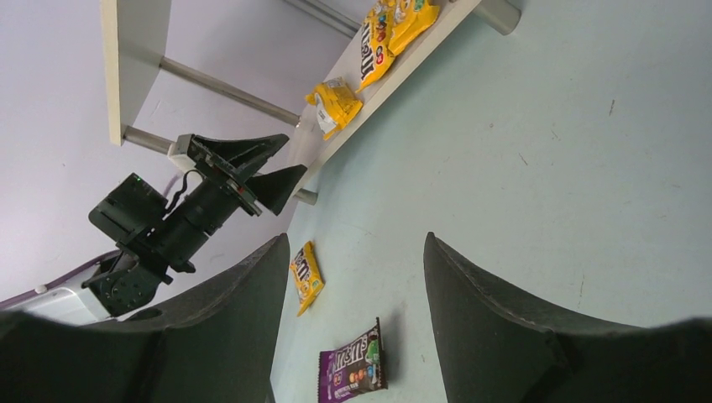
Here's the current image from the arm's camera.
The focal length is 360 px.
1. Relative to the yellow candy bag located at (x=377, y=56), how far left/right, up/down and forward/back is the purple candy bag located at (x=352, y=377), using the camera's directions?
Left: 1.1 inches, down: 13.2 inches, back: 1.4 inches
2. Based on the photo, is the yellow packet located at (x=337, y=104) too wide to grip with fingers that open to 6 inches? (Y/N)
N
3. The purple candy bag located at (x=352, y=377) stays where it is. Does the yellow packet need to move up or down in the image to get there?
Down
